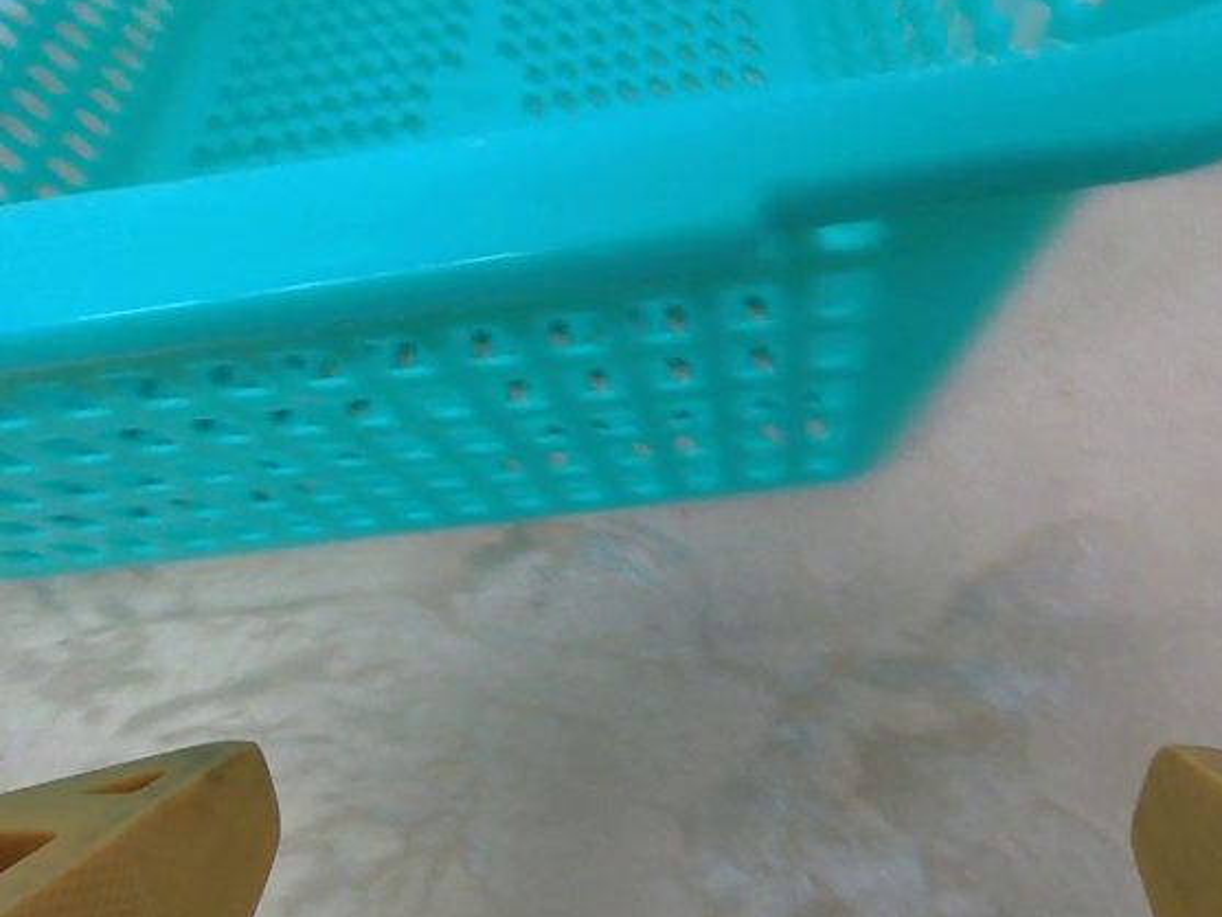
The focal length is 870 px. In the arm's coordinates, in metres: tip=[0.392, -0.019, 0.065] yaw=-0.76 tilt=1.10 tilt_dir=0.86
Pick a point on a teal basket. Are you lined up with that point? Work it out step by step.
Teal basket: pixel (387, 240)
Spot straight below the gripper: (734, 882)
Offset right in the image ≈ -0.019 m
Offset up in the image ≈ 0.026 m
Image right, in the arm's axes = (cos(yaw), sin(yaw)) = (cos(-0.76), sin(-0.76)) = (0.725, -0.689)
Image up, in the arm's axes = (-sin(yaw), cos(yaw)) = (0.689, 0.725)
Move = offset right * image right + offset up * image up = -0.019 * (0.725, -0.689) + 0.026 * (0.689, 0.725) = (0.004, 0.032) m
Goal = tip + move = (0.392, -0.019) + (0.004, 0.032) = (0.396, 0.013) m
Length of the move = sqrt(0.004^2 + 0.032^2) = 0.032 m
Lined up (within 0.02 m)? 0.032 >= 0.02, so no
